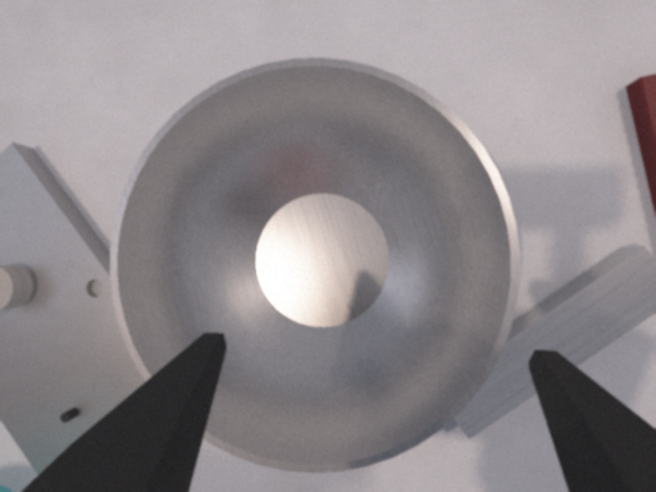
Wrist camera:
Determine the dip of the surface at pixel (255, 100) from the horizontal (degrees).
76°

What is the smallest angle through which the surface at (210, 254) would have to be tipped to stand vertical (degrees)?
52°

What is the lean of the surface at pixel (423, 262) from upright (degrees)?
52°

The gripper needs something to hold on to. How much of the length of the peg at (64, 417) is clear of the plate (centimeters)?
0.7 cm

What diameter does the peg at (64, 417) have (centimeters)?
0.5 cm

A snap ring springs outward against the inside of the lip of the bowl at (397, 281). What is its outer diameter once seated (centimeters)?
15.5 cm

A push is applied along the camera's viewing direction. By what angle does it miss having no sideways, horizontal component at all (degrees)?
6°

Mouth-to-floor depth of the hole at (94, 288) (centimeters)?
0.3 cm

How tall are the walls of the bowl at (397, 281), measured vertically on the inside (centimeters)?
5.8 cm

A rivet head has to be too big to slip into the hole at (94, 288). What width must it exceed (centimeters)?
1.0 cm

